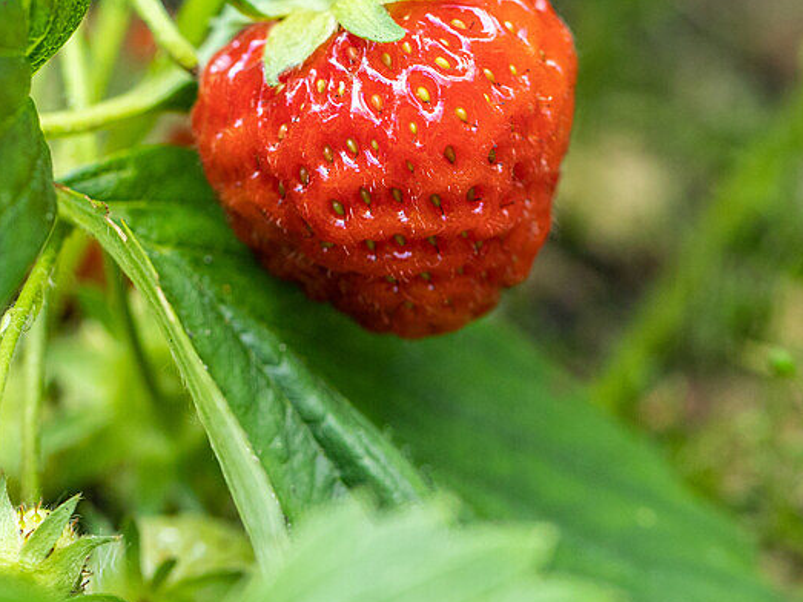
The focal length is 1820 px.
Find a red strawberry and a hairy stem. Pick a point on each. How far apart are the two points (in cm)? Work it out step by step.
Red strawberry: pixel (398, 152), depth ≈ 13.5 cm
Hairy stem: pixel (0, 380), depth ≈ 12.3 cm
Difference in the image plane ≈ 3.1 cm
Depth difference = 13.5 − 12.3 = 1.2 cm
Straight-line distance = √(difference in the image plane² + depth difference²) = √(3.1² + 1.2²) = 3.3 cm
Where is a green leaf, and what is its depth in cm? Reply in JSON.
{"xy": [461, 439], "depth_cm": 15.7}
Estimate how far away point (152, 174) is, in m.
0.14
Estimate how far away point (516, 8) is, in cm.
14.1
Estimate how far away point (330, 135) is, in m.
0.14
